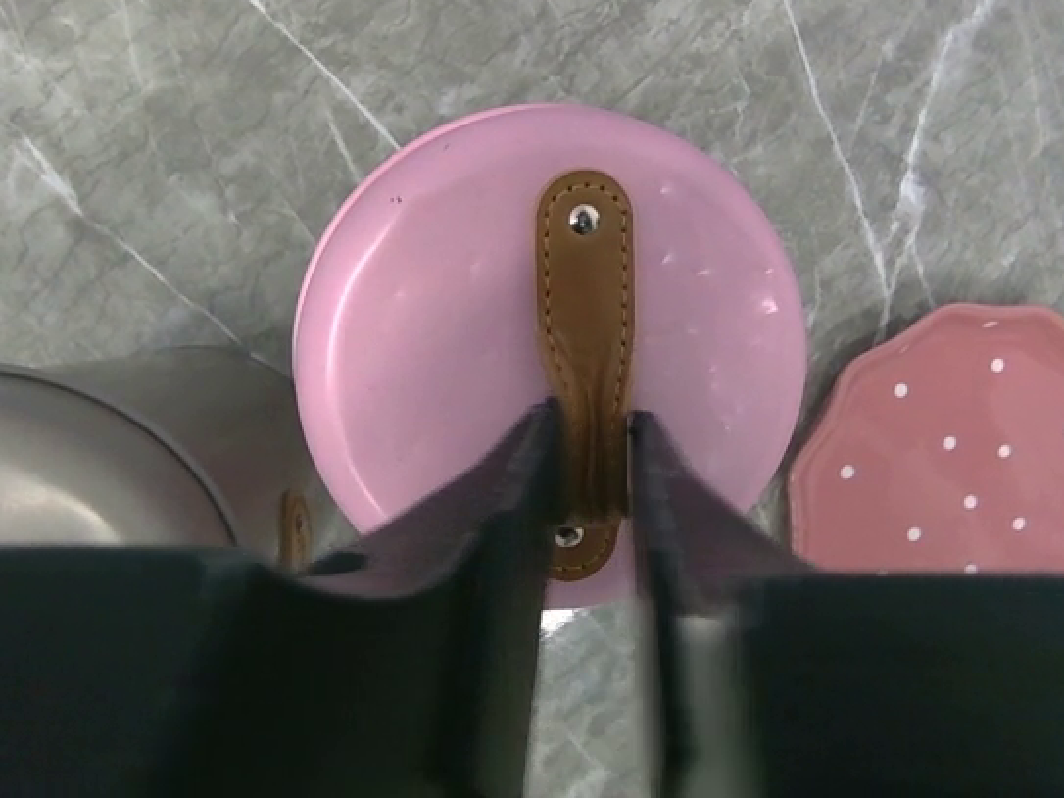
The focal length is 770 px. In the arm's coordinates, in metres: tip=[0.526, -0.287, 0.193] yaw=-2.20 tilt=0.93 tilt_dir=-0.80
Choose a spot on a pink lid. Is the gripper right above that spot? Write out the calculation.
Pink lid: pixel (430, 348)
Spot straight below the gripper: (594, 423)
Error right in the image ≈ -0.032 m
Error up in the image ≈ 0.014 m
Image right, in the arm's axes = (cos(yaw), sin(yaw)) = (cos(-2.20), sin(-2.20)) = (-0.589, -0.808)
Image up, in the arm's axes = (-sin(yaw), cos(yaw)) = (0.808, -0.589)
Move = error right × image right + error up × image up = -0.032 × (-0.589, -0.808) + 0.014 × (0.808, -0.589) = (0.030, 0.018) m
New position = tip + move = (0.526, -0.287) + (0.030, 0.018) = (0.556, -0.269) m
Length of the move = √(0.030² + 0.018²) = 0.035 m
Lined up (within 0.02 m)? 0.035 ≥ 0.02, so no
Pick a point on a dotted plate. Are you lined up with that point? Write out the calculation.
Dotted plate: pixel (978, 444)
Spot straight below the gripper: (594, 423)
Error right in the image ≈ 0.211 m
Error up in the image ≈ -0.025 m
Image right, in the arm's axes = (cos(yaw), sin(yaw)) = (cos(-2.20), sin(-2.20)) = (-0.589, -0.808)
Image up, in the arm's axes = (-sin(yaw), cos(yaw)) = (0.808, -0.589)
Move = error right × image right + error up × image up = 0.211 × (-0.589, -0.808) + (-0.025) × (0.808, -0.589) = (-0.144, -0.156) m
New position = tip + move = (0.526, -0.287) + (-0.144, -0.156) = (0.382, -0.443) m
Length of the move = √((-0.144)² + (-0.156)²) = 0.212 m
Lined up (within 0.02 m)? 0.212 ≥ 0.02, so no
